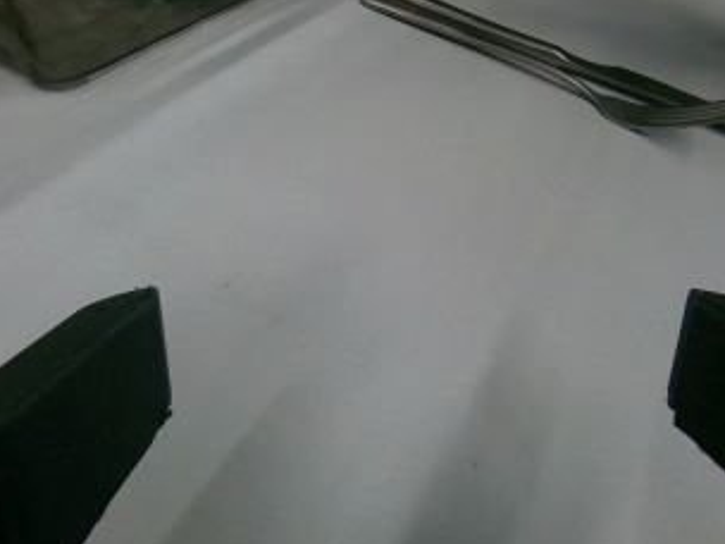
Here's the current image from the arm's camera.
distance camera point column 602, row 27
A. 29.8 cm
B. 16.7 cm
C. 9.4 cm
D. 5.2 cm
A.
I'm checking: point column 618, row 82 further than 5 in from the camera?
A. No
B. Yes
B.
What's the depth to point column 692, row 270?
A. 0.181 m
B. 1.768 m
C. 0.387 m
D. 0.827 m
A.
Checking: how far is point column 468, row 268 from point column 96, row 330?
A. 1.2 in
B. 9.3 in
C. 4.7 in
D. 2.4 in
C.
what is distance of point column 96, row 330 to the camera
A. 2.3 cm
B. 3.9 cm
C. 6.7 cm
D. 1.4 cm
C.
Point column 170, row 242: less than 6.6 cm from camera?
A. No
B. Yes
A.
